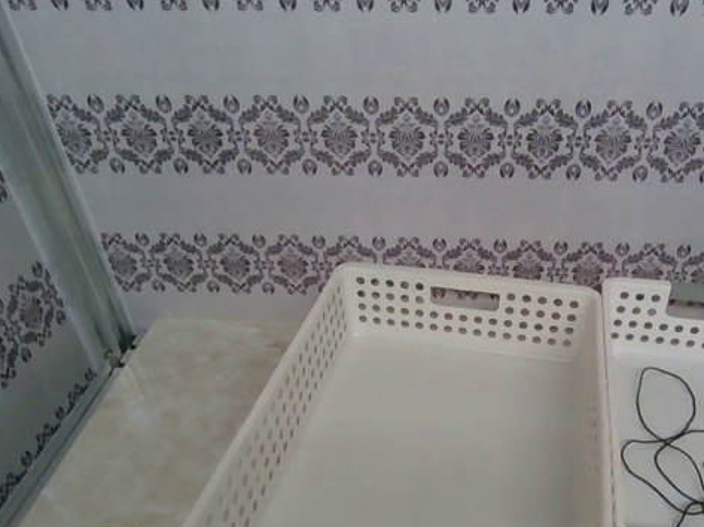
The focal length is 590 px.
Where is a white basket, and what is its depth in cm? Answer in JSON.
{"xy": [407, 496], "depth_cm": 46.2}
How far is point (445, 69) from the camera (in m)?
0.475
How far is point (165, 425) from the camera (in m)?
0.525
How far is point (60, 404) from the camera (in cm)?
58.6
